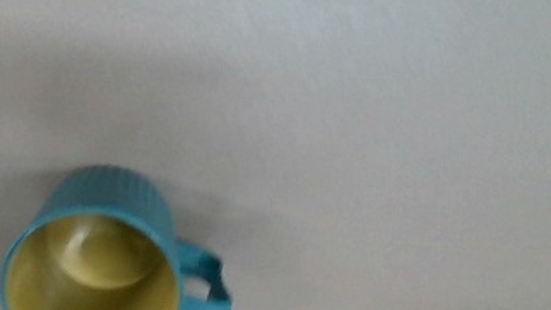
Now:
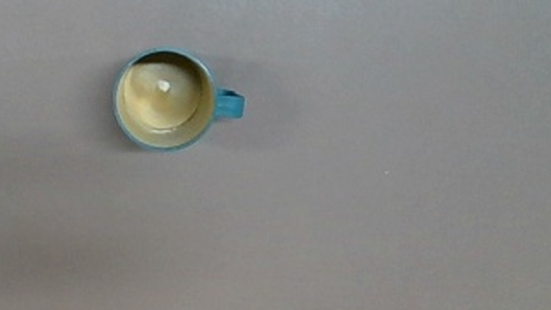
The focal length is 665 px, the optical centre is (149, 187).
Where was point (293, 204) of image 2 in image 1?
out of view
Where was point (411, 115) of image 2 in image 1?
out of view
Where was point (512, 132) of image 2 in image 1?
out of view
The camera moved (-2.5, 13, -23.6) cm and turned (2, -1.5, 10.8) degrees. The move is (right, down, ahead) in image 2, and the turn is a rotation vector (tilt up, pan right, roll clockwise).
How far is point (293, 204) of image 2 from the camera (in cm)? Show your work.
In image 1: out of view, so can't triangulate
Estimated depth ≈ 63.9 cm
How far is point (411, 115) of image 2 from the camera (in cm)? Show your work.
In image 1: out of view, so can't triangulate
Estimated depth ≈ 61.8 cm
